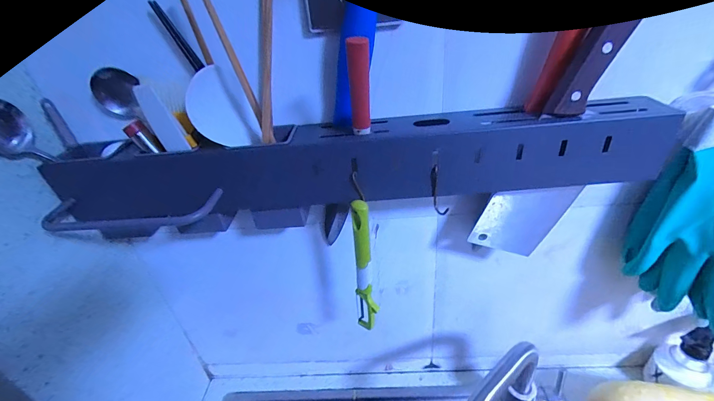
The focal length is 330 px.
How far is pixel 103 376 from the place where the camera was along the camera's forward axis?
15.81 inches

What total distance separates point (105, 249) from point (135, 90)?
22.3 cm

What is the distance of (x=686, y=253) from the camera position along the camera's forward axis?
0.354 meters

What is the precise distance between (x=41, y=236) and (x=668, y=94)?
24.38 inches

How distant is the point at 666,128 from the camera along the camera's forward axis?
0.285m

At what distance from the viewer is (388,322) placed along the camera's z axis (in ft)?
1.746

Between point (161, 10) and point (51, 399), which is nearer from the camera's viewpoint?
point (161, 10)

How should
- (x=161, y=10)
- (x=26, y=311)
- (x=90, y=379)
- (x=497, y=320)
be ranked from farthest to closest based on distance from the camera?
1. (x=497, y=320)
2. (x=90, y=379)
3. (x=26, y=311)
4. (x=161, y=10)

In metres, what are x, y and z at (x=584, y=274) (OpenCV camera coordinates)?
(0.311, 0.101, 0.452)

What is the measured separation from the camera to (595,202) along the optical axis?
0.397 meters

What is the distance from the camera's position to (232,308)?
0.570 m

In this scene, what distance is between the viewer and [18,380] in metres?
0.310

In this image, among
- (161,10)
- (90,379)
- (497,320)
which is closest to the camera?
(161,10)

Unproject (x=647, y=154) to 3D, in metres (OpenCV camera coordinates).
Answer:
(0.263, -0.042, 0.300)

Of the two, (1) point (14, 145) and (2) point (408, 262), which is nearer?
(1) point (14, 145)

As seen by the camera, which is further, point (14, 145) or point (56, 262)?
point (56, 262)

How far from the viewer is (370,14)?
27.5cm

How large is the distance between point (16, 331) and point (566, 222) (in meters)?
0.600

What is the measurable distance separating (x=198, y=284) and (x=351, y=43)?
0.447 m

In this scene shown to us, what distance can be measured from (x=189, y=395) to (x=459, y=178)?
1.871ft

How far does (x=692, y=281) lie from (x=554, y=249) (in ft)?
0.426

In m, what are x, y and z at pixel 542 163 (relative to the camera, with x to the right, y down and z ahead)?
(0.172, -0.034, 0.306)

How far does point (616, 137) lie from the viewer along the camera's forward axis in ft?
0.956
